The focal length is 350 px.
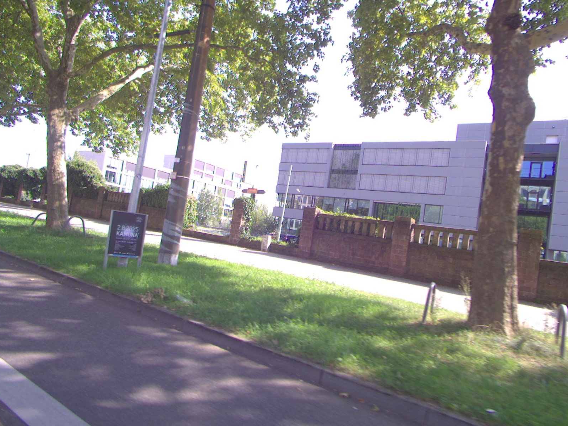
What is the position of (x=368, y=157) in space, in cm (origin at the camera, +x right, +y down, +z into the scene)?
(1287, -813, 5277)

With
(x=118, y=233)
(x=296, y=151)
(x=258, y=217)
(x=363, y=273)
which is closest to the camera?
(x=118, y=233)

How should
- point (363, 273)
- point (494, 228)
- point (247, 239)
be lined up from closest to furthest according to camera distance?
point (494, 228), point (363, 273), point (247, 239)

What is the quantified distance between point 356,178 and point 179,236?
46.7 meters

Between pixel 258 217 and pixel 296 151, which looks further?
pixel 258 217

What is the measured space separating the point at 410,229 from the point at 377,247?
5.31ft

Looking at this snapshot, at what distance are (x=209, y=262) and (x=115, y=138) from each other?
854 inches

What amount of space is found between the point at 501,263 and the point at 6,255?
30.9 ft

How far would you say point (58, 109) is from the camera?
13.5m

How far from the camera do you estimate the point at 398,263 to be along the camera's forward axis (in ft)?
48.4

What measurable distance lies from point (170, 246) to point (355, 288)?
5122 millimetres

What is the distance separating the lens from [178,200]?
379 inches

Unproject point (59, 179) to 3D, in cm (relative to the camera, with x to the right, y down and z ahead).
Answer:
(-811, -117, 1323)

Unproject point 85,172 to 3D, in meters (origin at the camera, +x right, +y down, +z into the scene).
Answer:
(-16.44, -3.20, 30.13)

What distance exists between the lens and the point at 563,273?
1169 centimetres

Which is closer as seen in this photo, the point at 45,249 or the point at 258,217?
the point at 45,249

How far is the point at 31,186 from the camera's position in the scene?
3632 cm

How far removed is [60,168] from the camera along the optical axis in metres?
13.3

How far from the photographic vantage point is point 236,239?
20.0 meters

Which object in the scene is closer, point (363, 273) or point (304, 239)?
point (363, 273)

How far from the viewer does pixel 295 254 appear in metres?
17.6

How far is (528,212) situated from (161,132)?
43930mm

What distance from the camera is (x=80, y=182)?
30116 millimetres
